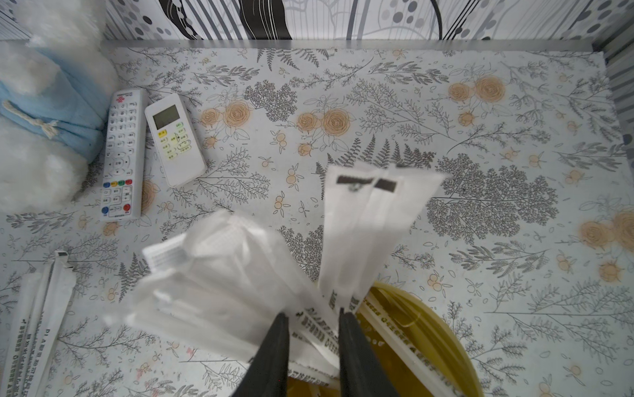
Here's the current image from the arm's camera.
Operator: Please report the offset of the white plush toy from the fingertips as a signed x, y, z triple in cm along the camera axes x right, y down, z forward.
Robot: [-27.3, -17.0, 14.1]
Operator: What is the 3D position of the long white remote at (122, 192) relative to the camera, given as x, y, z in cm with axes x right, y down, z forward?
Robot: [-25.4, -0.8, 29.4]
